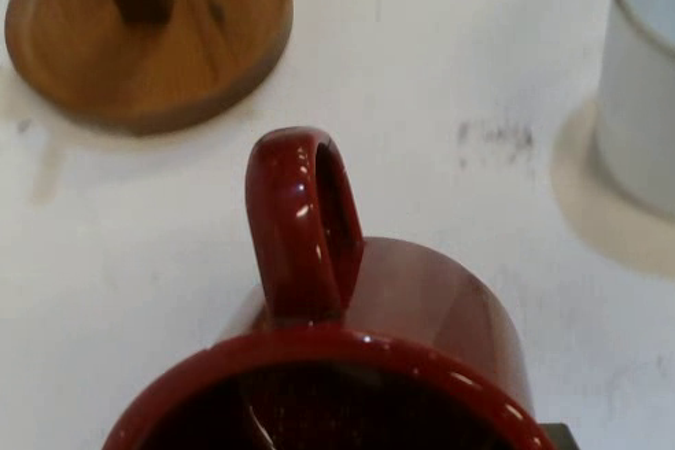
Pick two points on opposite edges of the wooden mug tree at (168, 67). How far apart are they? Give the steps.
Actual size ≈ 13.2 cm
Opposite edges: (15, 67), (273, 67)
Size in the image = 273 - 15 = 258 px
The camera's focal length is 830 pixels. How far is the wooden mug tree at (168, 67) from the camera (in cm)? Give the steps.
Distance from the camera = focal length · actual size / size in the image = 830 · 13.2 / 258 = 42.5 cm
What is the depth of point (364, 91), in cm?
40.3
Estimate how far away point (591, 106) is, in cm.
38.1
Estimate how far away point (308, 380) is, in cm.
19.7
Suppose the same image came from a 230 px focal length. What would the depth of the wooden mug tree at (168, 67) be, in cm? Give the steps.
Distance from the camera = focal length · actual size / size in the image = 230 · 13.2 / 258 = 11.8 cm
